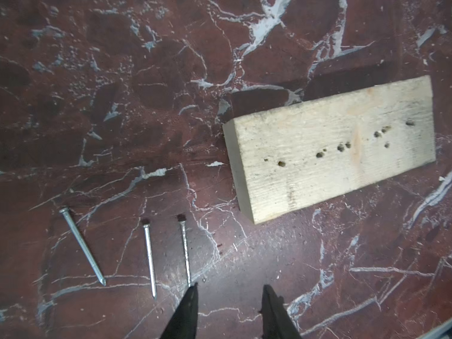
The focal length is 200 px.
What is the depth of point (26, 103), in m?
0.149
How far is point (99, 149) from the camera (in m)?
0.164
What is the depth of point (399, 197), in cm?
24.9
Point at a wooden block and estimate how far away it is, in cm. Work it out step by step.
Location: (310, 150)
Endpoints: (324, 98), (346, 192)
Apparent size = sqrt((346 - 324)^2 + (192 - 98)^2) = 97 px
Real size: about 7.9 cm
Depth = focal length * real size / apparent size = 200 * 7.9 / 97 = 16.3 cm
